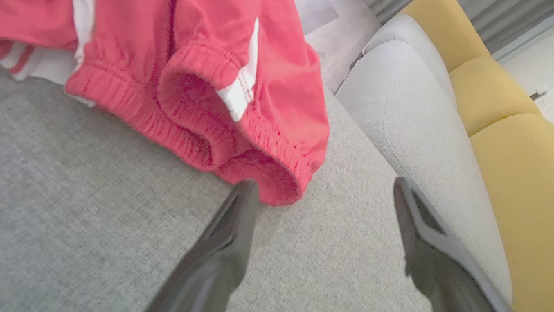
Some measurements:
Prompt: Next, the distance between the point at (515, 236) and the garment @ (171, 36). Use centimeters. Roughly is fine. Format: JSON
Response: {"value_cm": 109}

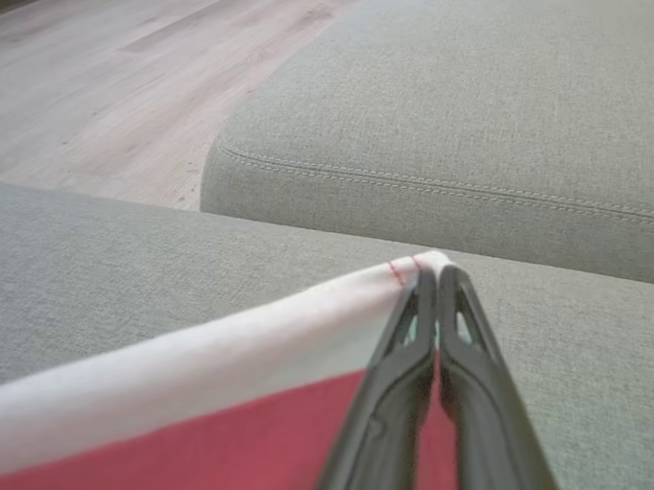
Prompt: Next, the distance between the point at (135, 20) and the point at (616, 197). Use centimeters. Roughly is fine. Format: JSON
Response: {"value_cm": 199}

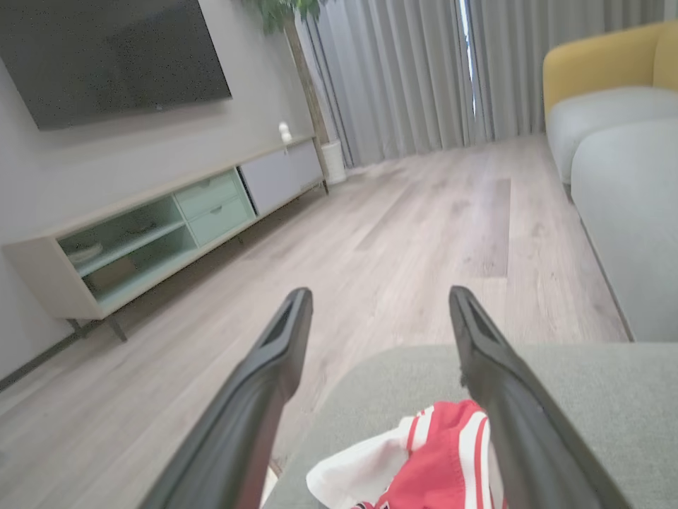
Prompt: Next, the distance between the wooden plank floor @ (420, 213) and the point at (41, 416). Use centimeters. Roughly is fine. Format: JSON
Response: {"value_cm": 182}

